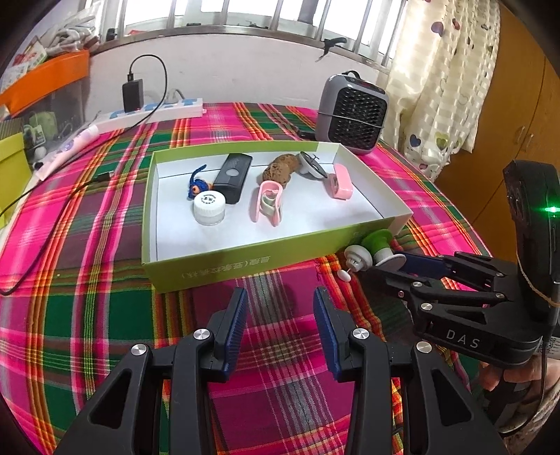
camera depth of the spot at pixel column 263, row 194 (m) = 0.196
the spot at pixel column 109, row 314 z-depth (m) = 0.110
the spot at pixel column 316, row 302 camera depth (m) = 0.110
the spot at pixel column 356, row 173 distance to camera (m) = 0.259
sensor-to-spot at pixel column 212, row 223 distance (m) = 0.177
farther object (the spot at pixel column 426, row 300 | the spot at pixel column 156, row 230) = spot at pixel column 156, row 230
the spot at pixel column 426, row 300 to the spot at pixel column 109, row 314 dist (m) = 0.211
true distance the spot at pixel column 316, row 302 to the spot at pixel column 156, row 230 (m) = 0.140
